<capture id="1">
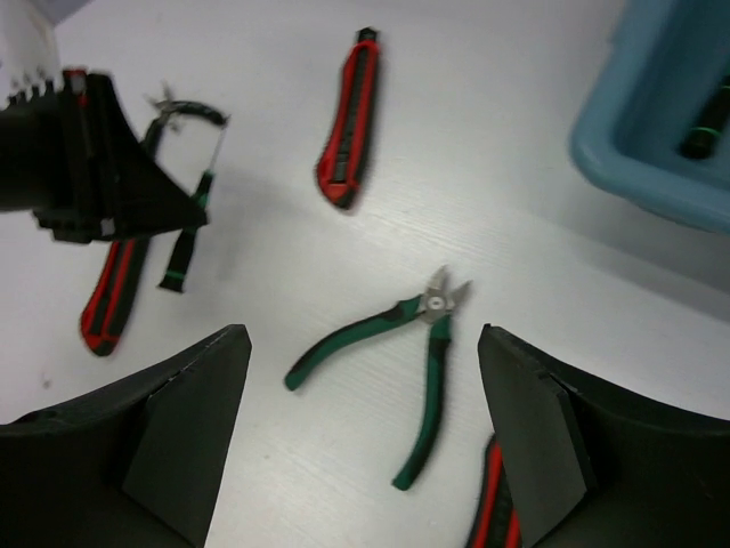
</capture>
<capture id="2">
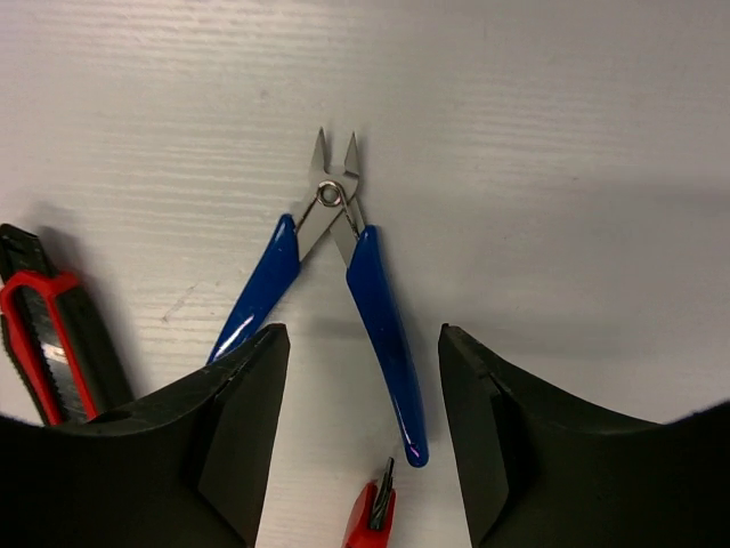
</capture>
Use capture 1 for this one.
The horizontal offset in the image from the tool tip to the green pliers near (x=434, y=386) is 2.0 inches right.
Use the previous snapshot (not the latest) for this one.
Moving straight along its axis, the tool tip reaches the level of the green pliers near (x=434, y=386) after 2.4 inches.
